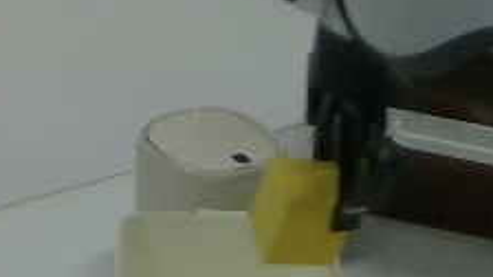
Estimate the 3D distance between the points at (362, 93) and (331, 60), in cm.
3.1
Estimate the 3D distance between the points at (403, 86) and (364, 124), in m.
0.038
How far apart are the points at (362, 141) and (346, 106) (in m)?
0.030
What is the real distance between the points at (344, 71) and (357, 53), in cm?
1.8
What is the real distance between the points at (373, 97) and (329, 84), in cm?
3.2
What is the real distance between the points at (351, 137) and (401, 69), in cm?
7.0
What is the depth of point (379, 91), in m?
0.932
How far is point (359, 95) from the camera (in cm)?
93.4
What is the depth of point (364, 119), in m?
0.947
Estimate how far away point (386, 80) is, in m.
0.926
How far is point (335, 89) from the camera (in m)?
0.938
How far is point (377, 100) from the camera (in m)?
0.937
